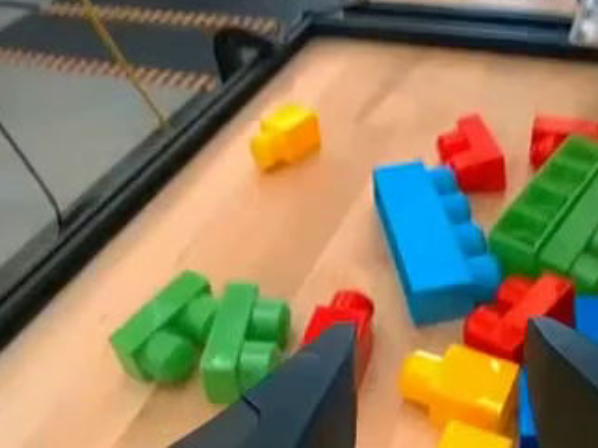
Question: If the green block at (x=558, y=227) were pushed farther away from the gripper in the camera view, which side of the gripper would it end up on, left or right?
Answer: Right.

Question: Which way would a fan aimed from the small yellow block at (x=286, y=142) at the green block at (x=558, y=227) push the air, right or left as seen by the camera?
Answer: Right.

